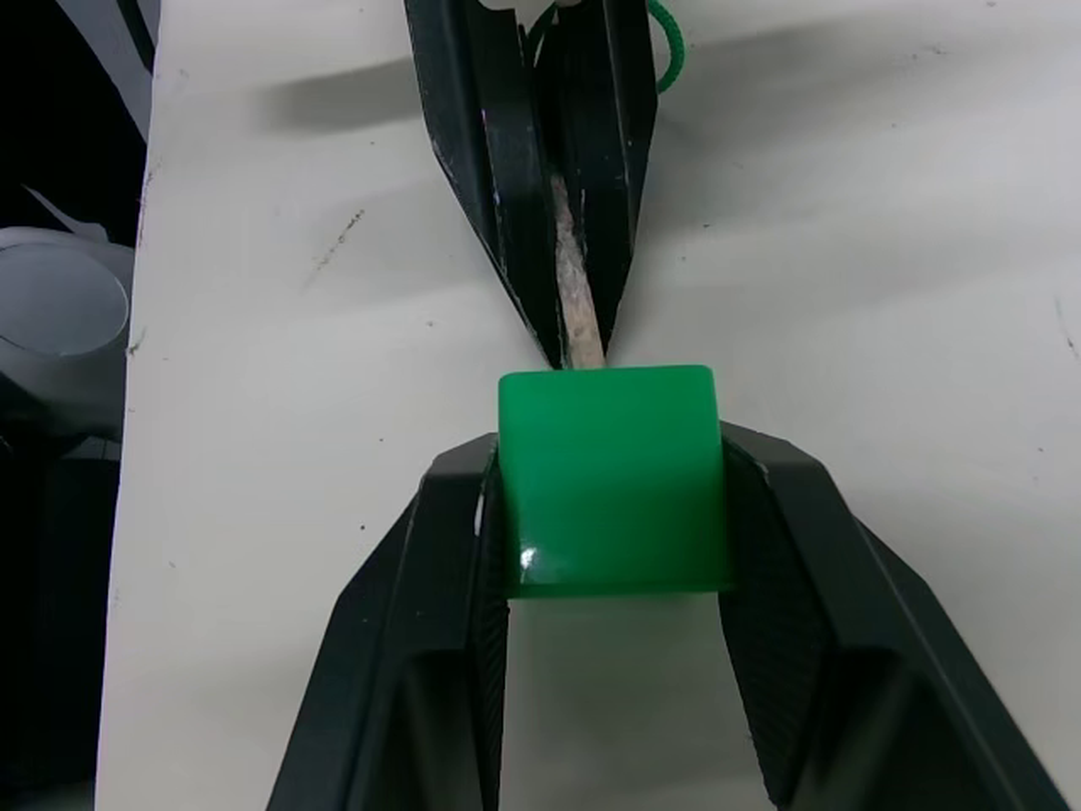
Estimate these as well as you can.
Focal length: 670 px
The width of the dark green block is 0.026 metres.
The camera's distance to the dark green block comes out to 0.081 metres.
